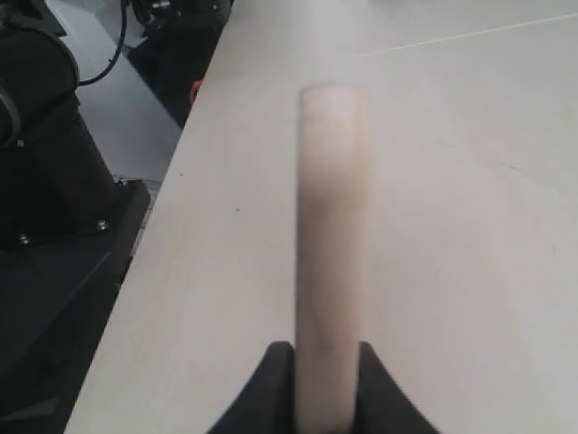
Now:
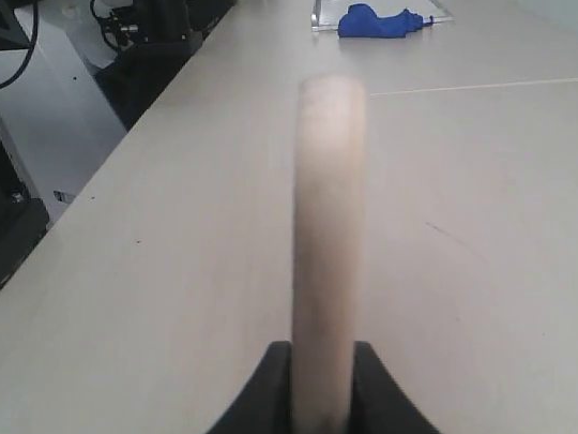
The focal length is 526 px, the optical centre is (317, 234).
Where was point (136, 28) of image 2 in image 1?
[168, 3]
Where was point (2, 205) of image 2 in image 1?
[115, 188]
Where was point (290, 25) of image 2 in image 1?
out of view
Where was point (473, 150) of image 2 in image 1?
[532, 90]
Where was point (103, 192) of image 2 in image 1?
[188, 168]
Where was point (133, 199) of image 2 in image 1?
[219, 172]
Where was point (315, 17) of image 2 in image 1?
out of view
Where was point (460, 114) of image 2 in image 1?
[511, 55]
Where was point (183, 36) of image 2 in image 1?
[214, 6]
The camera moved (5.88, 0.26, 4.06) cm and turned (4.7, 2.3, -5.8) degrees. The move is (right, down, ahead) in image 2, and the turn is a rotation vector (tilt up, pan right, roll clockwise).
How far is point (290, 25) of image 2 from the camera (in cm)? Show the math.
In image 1: out of view, so can't triangulate
Estimated depth ≈ 118.9 cm
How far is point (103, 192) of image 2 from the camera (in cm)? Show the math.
In image 1: (188, 168)
Lens distortion: small
With the camera's turn undone = (188, 168) rotated by (-4.7, -2.3, 5.8) degrees = (172, 197)
Parallax in x = 172 - 103 = 69 px
Pixels from centre = 172 - 317 = -145 px
Depth = (focal length × move right - pixels from centre × move ahead) / parallax = (526 × 5.88 - (-145) × 4.06) / 69 = (3092.88 - (-588.7)) / 69 = 3681.58 / 69 = 53.4 cm
